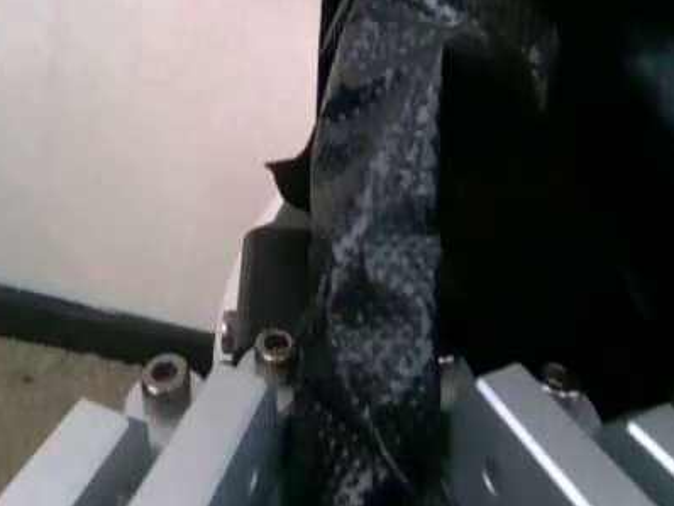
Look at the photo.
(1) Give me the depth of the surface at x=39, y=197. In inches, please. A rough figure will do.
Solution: 17 in
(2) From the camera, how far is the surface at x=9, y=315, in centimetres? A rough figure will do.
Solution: 48 cm
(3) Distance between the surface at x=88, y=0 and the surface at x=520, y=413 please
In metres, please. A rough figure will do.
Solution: 0.36 m
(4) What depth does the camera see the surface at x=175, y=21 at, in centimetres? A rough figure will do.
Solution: 36 cm
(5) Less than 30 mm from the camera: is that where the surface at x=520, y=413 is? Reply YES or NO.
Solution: NO
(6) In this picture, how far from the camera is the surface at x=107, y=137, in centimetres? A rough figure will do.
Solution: 41 cm
